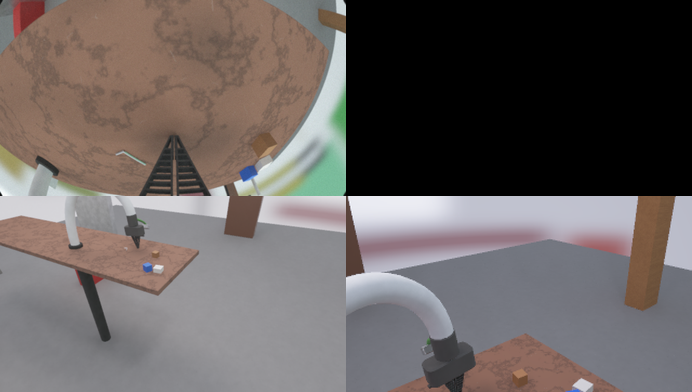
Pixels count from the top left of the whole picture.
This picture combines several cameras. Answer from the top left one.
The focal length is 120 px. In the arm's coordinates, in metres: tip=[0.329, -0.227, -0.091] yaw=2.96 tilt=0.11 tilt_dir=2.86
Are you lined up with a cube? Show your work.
Cube: pixel (248, 173)
Going straight down, the gripper lands at: (173, 135)
Error right in the picture ≈ 0.206 m
Error up in the picture ≈ -0.202 m
Picture right, in the arm's axes = (cos(yaw), sin(yaw)) = (cos(2.96), sin(2.96)) = (-0.984, 0.181)
Picture up, in the arm's axes = (-sin(yaw), cos(yaw)) = (-0.181, -0.984)
Move = error right × picture right + error up × picture up = 0.206 × (-0.984, 0.181) + (-0.202) × (-0.181, -0.984) = (-0.166, 0.236) m
New position = tip + move = (0.329, -0.227) + (-0.166, 0.236) = (0.163, 0.009) m
Distance to move = √((-0.166)² + 0.236²) = 0.289 m
Lined up (within 0.02 m)? 0.289 ≥ 0.02, so no
